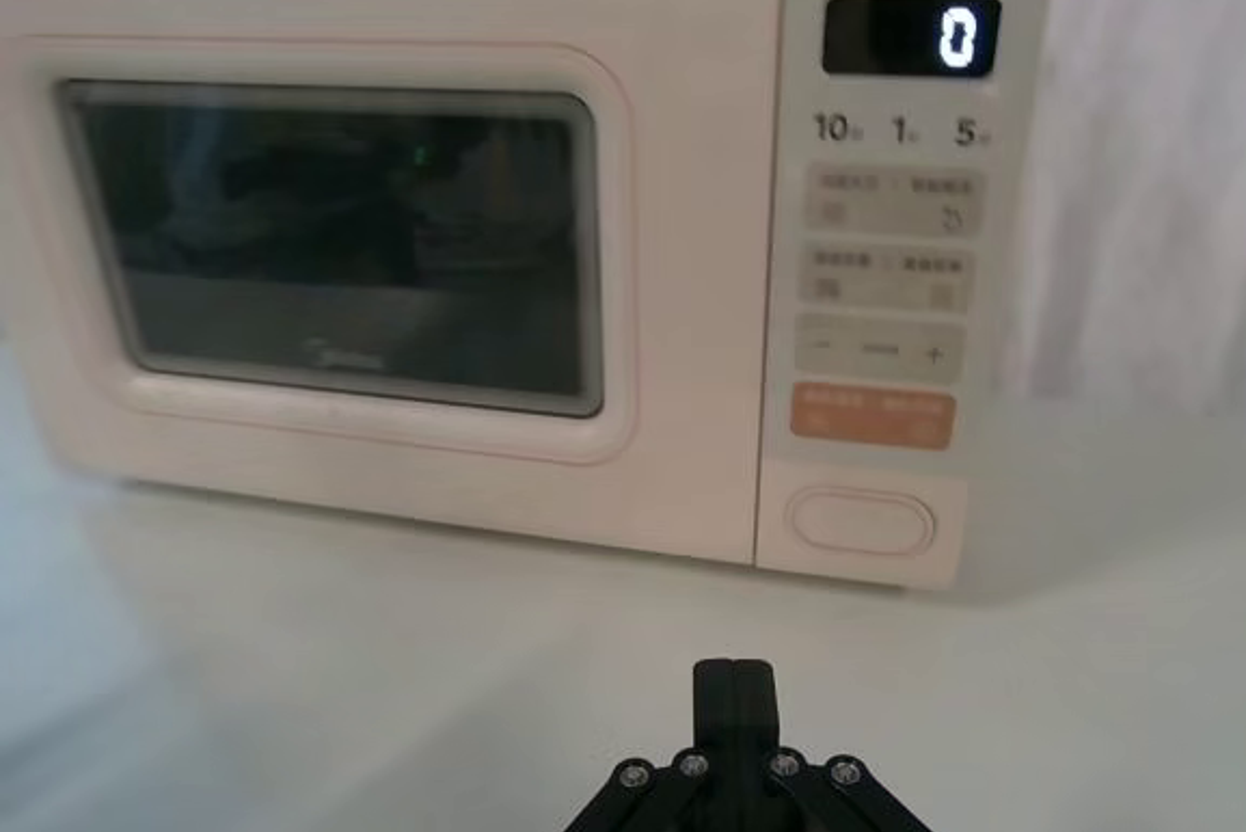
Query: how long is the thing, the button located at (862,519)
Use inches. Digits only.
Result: 2.2
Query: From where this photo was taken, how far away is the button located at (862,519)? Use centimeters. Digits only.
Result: 32.9
